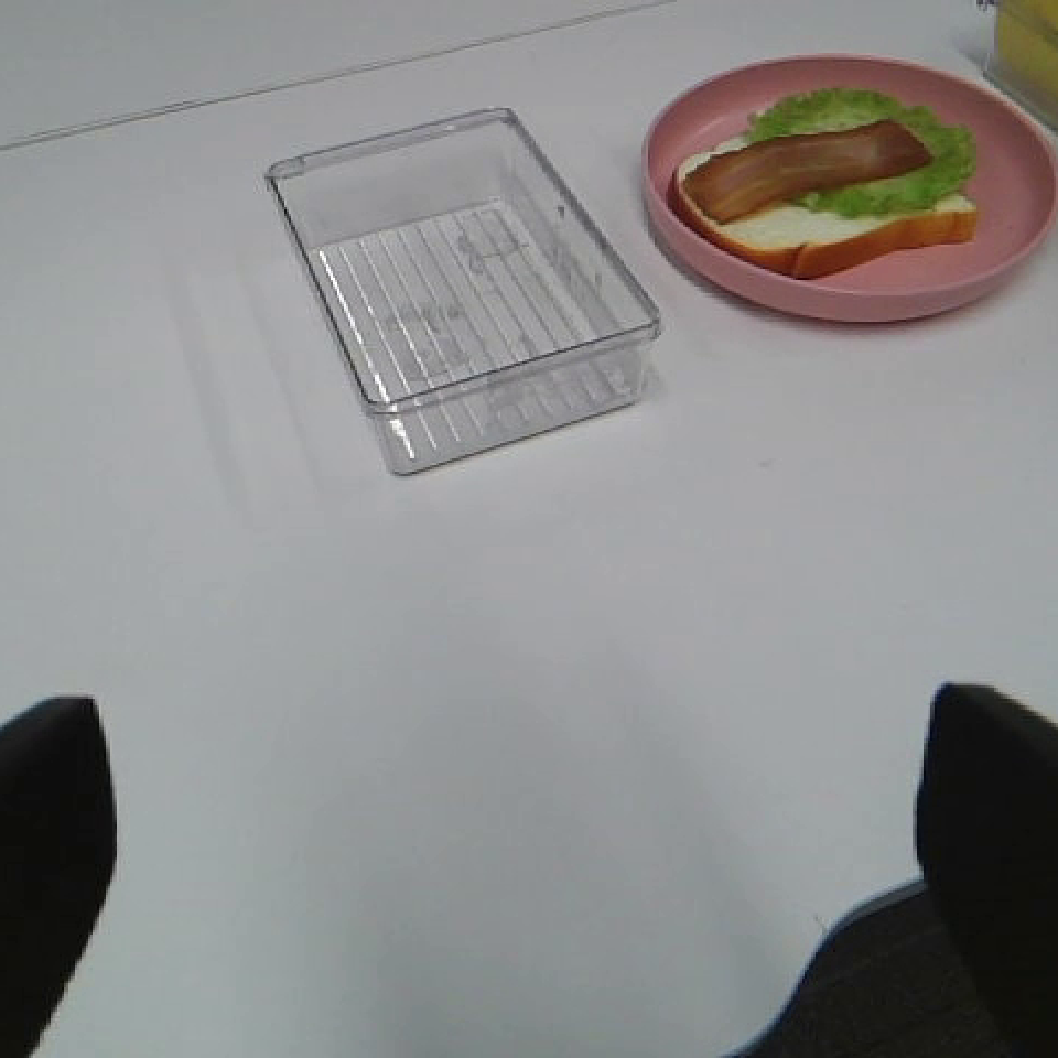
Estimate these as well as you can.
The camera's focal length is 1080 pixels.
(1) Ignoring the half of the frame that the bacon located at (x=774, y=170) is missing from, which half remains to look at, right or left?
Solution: Right.
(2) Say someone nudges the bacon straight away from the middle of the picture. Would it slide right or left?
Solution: Right.
